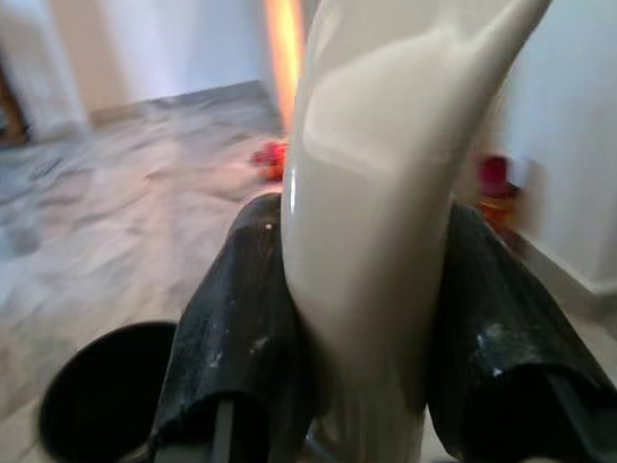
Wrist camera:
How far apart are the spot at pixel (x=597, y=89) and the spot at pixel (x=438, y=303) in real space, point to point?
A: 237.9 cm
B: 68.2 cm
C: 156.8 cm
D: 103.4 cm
D: 103.4 cm
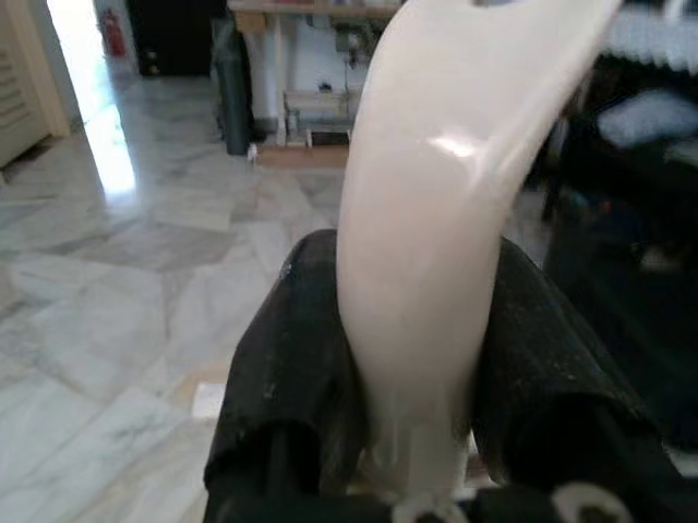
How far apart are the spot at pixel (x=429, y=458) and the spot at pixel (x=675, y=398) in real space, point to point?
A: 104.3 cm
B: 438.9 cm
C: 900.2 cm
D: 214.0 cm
A: 104.3 cm
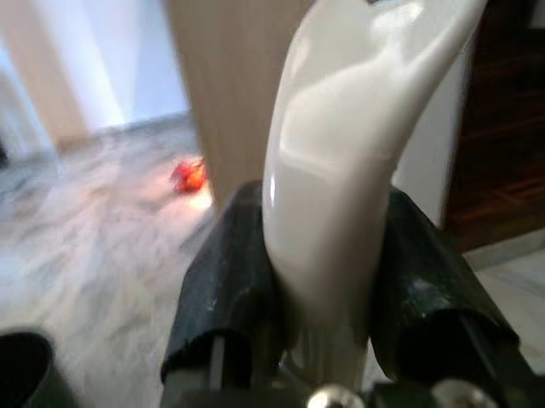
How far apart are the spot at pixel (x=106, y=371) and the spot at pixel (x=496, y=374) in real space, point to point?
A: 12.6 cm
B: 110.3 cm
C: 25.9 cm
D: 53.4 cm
B: 110.3 cm
